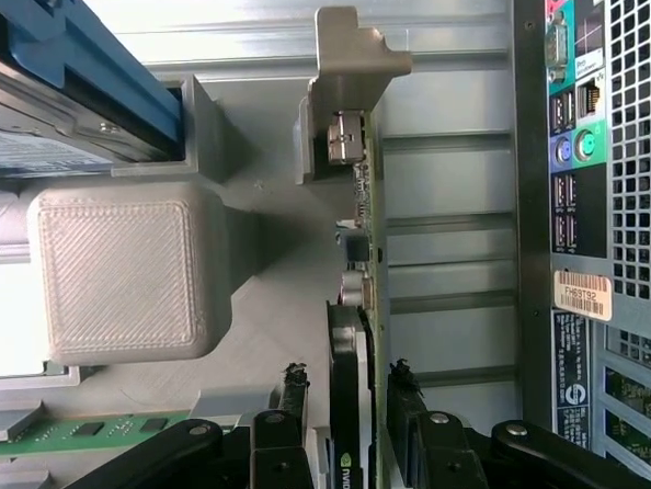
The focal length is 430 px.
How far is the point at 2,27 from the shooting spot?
0.234ft

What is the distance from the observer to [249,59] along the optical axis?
21.0 centimetres

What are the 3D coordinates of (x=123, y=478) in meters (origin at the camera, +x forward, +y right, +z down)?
(0.079, -0.038, 0.043)

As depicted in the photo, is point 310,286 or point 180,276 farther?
point 310,286

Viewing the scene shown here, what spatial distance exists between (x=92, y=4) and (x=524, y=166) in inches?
8.56

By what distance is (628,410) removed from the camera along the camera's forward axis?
182mm

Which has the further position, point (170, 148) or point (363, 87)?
point (170, 148)

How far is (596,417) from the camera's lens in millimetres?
201

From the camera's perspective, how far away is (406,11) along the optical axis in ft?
0.695

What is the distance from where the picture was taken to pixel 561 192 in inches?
7.53

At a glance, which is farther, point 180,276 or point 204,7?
point 204,7

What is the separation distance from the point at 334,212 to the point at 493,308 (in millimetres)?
95

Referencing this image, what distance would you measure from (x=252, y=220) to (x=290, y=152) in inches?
1.47

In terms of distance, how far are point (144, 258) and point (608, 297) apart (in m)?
0.170

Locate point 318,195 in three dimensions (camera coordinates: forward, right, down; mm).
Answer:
(209, -3, -23)

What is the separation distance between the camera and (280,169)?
0.208m

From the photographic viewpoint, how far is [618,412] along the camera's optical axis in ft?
0.618
